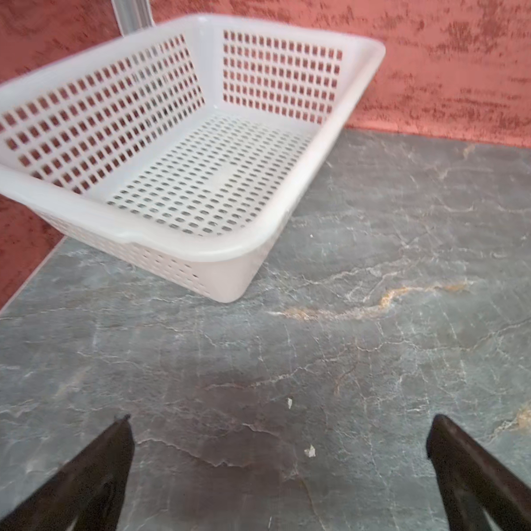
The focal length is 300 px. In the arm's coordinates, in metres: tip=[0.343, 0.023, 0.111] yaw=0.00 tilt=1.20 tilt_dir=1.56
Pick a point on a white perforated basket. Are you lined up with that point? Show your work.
White perforated basket: at (181, 248)
Going straight down, the gripper lands at: (273, 489)
Offset right in the image ≈ -0.044 m
Offset up in the image ≈ 0.075 m
Image right, in the arm's axes = (cos(yaw), sin(yaw)) = (cos(0.00), sin(0.00)) = (1.000, 0.000)
Image up, in the arm's axes = (-sin(yaw), cos(yaw)) = (0.000, 1.000)
Move = offset right * image right + offset up * image up = -0.044 * (1.000, 0.000) + 0.075 * (0.000, 1.000) = (-0.044, 0.075) m
Target = tip + move = (0.343, 0.023) + (-0.044, 0.075) = (0.299, 0.098) m
Distance to move = sqrt((-0.044)^2 + 0.075^2) = 0.087 m
Lined up (within 0.02 m)? 0.087 >= 0.02, so no
